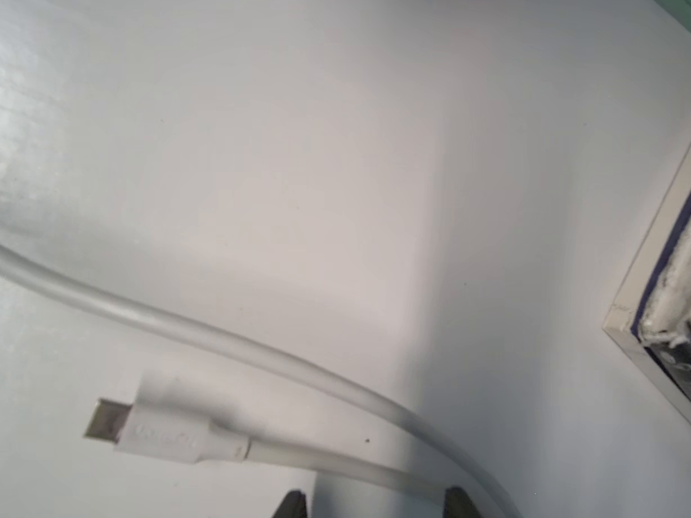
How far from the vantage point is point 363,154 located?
0.12m

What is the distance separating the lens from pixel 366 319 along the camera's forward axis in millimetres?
121

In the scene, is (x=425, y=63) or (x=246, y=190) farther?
(x=425, y=63)

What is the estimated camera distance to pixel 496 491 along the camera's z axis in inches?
5.26

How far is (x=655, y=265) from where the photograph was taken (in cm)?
15.4

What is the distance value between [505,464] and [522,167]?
0.11 meters

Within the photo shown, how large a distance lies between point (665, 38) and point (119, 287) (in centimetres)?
24.7

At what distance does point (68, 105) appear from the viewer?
0.327 feet

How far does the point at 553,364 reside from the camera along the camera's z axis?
0.15m

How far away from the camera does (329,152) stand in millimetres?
121

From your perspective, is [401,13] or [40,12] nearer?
[40,12]

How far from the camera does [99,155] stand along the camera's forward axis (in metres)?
0.10

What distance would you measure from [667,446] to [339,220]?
0.606 ft

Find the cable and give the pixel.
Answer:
[111,303]

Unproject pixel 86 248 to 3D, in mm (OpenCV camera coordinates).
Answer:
(-64, -2, 99)

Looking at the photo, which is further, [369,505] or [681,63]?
[681,63]

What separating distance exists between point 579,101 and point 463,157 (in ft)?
0.21

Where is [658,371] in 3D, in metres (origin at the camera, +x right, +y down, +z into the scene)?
(0.133, 0.044, 0.152)
